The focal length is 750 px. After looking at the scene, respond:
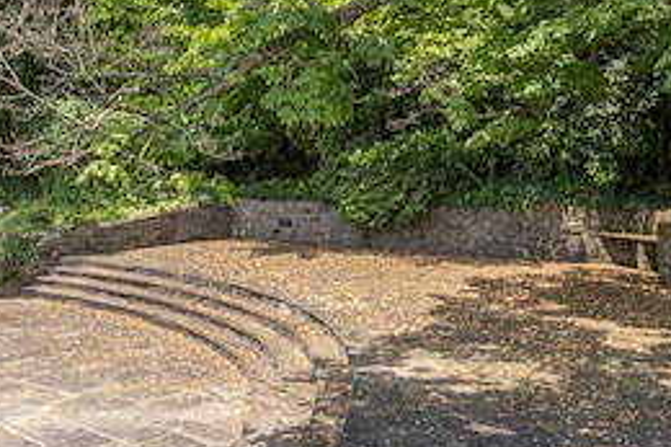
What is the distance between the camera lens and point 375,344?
684cm

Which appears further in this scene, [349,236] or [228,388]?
[349,236]

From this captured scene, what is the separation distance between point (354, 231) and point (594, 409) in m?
8.01

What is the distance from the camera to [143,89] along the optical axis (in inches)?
226

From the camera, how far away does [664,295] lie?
9028mm

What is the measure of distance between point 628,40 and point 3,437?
810 centimetres

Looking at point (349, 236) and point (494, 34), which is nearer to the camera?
point (494, 34)

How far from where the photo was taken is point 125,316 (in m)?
9.42

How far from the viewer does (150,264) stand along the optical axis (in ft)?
35.5

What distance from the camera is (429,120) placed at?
1334cm

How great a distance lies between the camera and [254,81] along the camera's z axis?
6673 mm

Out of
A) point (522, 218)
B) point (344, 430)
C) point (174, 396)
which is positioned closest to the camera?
point (344, 430)

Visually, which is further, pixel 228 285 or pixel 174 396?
pixel 228 285

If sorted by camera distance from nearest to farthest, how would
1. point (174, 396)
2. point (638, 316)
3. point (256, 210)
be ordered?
point (174, 396) → point (638, 316) → point (256, 210)

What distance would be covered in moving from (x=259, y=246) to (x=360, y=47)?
314 inches

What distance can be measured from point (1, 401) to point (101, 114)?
2.78m

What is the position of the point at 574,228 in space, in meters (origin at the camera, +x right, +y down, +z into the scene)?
(3.29, 0.01, 11.31)

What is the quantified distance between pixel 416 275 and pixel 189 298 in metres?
3.05

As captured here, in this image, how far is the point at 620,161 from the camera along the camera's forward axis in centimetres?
1118

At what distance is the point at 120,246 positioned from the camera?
12158 millimetres

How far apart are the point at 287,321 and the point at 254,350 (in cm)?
50

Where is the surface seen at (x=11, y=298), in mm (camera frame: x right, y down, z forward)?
(-4678, 1075, 10389)

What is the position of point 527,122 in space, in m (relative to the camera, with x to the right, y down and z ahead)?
(2.62, -1.46, 10.94)
